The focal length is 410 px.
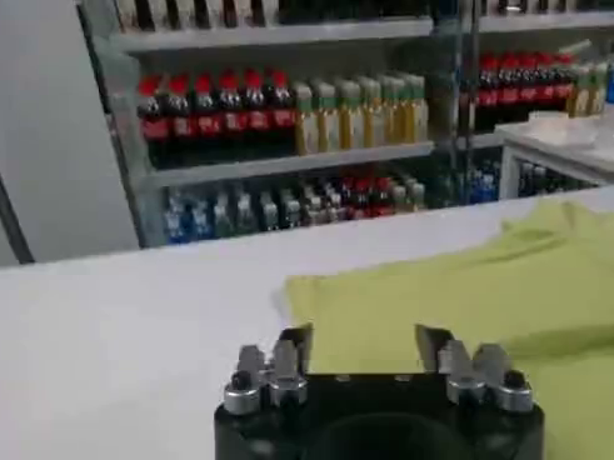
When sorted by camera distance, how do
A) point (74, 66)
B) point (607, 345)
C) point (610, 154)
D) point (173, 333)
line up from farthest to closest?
point (74, 66)
point (610, 154)
point (173, 333)
point (607, 345)

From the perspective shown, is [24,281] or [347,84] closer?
[24,281]

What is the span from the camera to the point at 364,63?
1.499 m

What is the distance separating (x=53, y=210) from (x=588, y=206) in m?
1.864

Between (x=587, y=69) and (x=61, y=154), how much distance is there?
6.428 feet

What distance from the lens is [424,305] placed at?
0.383m

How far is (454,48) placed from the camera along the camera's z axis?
112.8cm

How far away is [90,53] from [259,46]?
572mm

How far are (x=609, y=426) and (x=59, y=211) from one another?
6.373 feet

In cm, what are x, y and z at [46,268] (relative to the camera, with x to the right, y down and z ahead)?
(-32.7, 4.8, 54.5)

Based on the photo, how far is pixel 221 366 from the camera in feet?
1.109

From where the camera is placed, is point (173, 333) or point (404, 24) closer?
point (173, 333)

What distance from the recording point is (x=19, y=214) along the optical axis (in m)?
1.750

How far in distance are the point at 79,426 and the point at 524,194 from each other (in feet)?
4.733

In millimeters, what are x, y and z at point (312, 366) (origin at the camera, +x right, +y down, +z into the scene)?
(4, 108, 324)

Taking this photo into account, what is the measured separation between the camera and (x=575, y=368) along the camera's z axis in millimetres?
291

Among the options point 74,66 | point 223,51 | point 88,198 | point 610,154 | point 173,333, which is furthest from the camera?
point 88,198

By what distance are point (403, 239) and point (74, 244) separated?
67.05 inches

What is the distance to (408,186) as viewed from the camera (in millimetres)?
1411

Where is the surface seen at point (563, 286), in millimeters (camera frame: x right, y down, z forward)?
(255, 57, 388)

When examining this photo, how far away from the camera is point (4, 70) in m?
1.553

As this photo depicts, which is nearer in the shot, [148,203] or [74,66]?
[148,203]

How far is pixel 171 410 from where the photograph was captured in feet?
0.985
